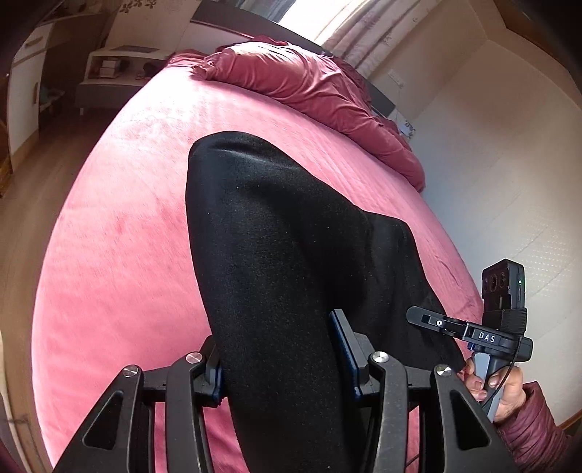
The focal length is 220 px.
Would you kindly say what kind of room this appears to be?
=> It appears to be a bedroom.
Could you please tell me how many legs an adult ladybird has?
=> An adult ladybird has six legs.
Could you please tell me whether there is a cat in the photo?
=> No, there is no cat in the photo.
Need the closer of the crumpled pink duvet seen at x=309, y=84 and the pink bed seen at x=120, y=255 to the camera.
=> The pink bed.
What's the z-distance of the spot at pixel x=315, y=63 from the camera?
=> 802 millimetres.
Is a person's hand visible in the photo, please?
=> Yes, it is.
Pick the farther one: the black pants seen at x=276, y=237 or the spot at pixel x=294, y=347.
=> The black pants seen at x=276, y=237.
